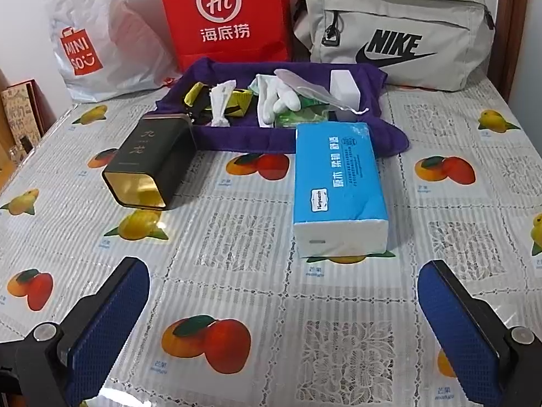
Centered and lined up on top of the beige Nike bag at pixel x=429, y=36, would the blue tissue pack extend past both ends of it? No
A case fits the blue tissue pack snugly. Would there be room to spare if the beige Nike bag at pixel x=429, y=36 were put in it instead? No
